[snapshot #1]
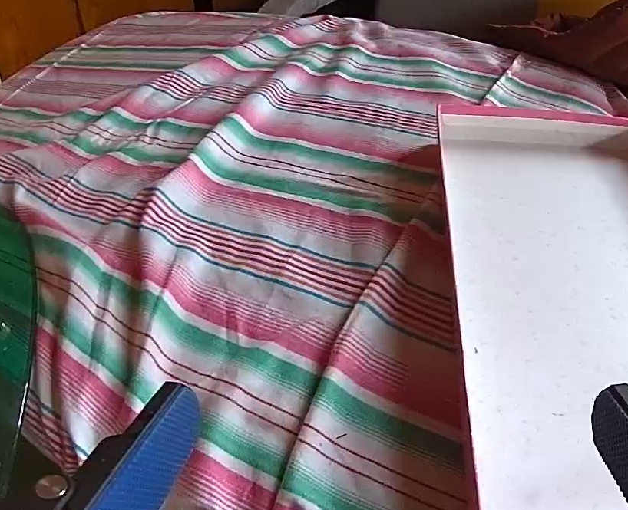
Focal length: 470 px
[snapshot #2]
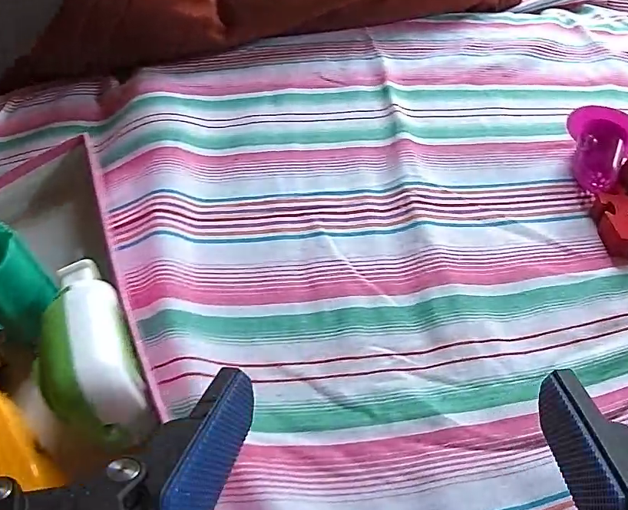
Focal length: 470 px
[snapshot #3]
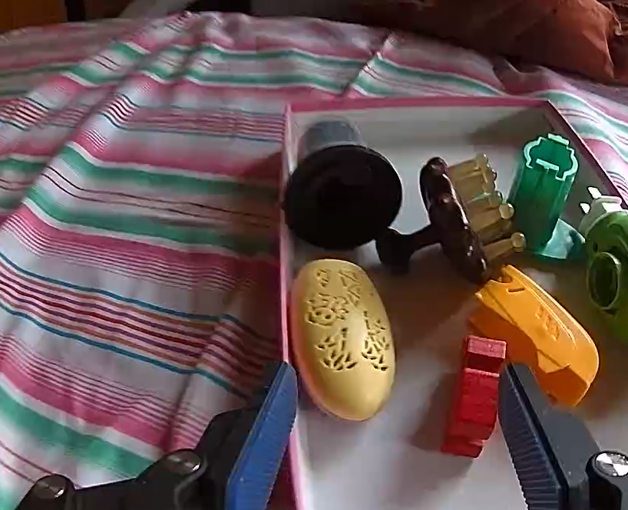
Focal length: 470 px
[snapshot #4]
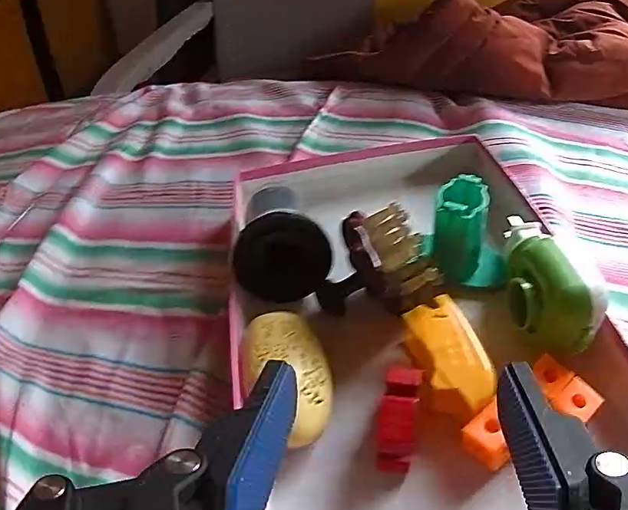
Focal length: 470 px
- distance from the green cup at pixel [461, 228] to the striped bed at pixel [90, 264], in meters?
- approximately 0.28 m
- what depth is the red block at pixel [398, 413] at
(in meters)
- approximately 0.19 m
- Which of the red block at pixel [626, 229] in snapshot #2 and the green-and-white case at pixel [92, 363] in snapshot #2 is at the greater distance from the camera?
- the red block
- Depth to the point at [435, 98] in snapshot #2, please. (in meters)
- approximately 0.32 m
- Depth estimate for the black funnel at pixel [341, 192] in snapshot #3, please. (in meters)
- approximately 0.23 m
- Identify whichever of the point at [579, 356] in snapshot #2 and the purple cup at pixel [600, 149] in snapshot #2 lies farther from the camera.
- the purple cup at pixel [600, 149] in snapshot #2
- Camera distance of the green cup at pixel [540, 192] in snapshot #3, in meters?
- approximately 0.21 m
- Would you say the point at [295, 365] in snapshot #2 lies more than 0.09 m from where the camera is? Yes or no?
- yes
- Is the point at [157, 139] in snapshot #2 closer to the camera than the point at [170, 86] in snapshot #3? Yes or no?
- yes
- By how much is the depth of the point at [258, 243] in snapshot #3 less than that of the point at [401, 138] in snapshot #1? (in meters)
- 0.11 m
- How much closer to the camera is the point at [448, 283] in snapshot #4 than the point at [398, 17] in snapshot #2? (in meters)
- 0.12 m
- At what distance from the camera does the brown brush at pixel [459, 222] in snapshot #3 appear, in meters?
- approximately 0.19 m
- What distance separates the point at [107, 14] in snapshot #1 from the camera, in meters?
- approximately 0.89 m
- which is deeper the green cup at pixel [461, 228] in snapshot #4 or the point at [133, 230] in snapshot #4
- the point at [133, 230] in snapshot #4
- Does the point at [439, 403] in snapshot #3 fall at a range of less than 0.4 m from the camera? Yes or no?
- yes
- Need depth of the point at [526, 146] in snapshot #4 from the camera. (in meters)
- approximately 0.36 m
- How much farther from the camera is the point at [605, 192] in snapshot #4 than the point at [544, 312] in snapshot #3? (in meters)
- 0.14 m
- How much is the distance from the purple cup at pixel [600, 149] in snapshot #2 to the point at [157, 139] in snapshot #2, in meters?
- approximately 0.28 m
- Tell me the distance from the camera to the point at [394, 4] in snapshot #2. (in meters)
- approximately 0.38 m
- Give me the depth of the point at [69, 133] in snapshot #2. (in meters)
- approximately 0.33 m
